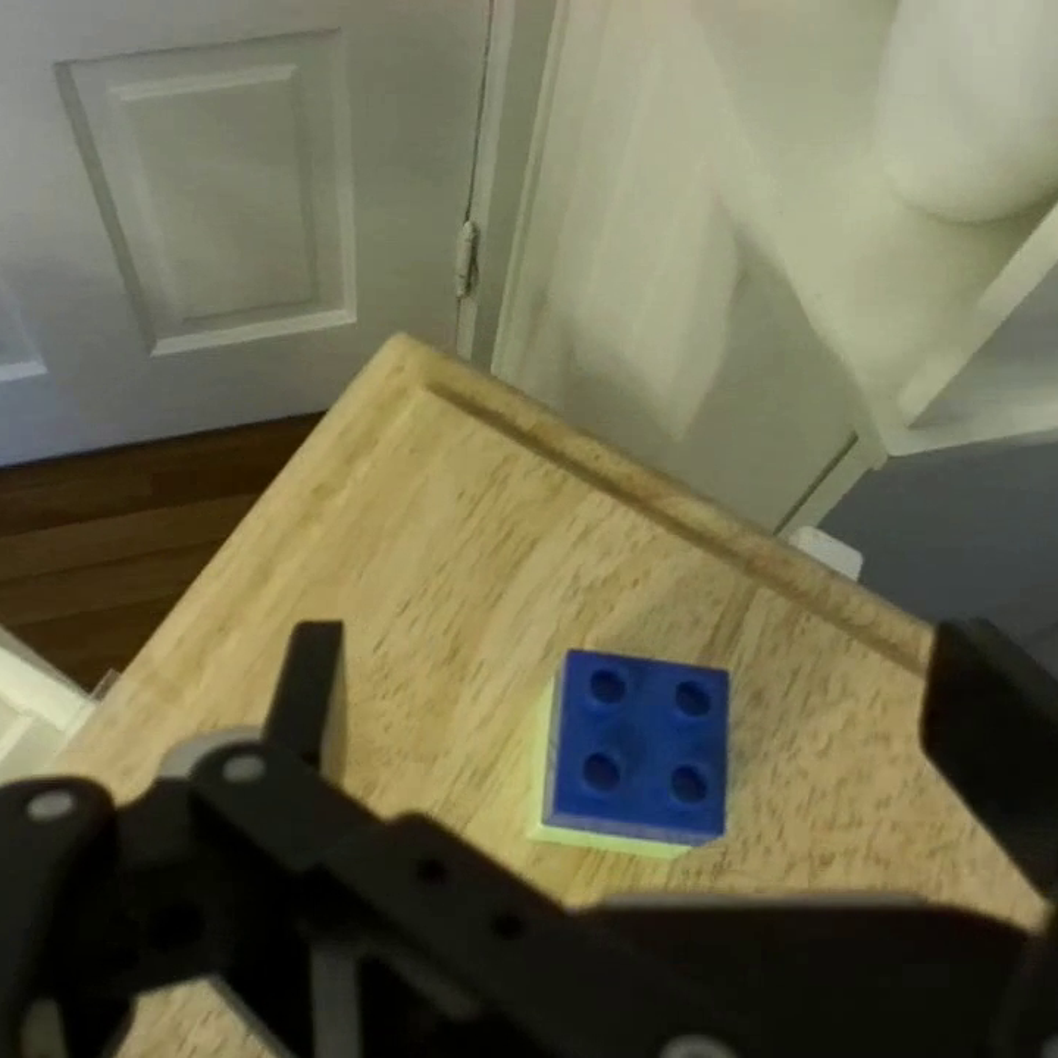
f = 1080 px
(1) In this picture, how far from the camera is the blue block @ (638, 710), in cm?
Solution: Its depth is about 19.5 cm.
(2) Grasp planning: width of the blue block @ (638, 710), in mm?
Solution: I'd estimate 31 mm.
